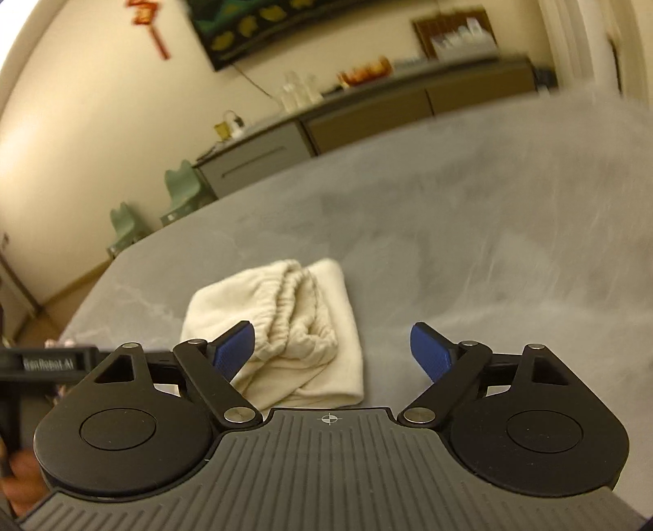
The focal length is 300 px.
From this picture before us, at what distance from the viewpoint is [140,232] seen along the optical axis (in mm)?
2064

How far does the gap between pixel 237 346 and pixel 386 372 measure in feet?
0.291

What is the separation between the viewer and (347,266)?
258 mm

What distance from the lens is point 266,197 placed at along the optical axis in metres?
0.477

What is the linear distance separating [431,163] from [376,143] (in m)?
0.158

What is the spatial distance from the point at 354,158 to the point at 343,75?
121.1 cm

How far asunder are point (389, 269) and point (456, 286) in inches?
2.30

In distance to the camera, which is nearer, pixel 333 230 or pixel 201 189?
pixel 333 230

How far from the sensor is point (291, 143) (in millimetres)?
1337

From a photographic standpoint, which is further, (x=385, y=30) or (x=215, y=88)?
(x=215, y=88)

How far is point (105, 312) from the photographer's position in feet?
1.472

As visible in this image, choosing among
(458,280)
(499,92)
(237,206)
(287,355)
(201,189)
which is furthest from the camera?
(201,189)

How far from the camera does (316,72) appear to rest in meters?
1.393

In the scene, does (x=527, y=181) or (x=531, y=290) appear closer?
(x=531, y=290)

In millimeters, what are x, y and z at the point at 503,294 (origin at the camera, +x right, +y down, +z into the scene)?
(108, 17, 171)

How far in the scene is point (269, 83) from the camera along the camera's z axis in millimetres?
1439

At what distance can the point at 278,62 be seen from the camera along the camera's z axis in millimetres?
1357

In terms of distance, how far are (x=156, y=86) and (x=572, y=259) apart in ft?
6.975

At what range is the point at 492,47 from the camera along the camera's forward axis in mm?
911

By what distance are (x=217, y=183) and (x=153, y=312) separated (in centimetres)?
132.3

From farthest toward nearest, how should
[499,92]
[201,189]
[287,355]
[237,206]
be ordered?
[201,189] > [499,92] > [237,206] > [287,355]

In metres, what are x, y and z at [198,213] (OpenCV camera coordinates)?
(-0.294, -0.118, 0.608)

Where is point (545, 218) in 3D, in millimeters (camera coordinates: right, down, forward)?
(170, -39, 198)
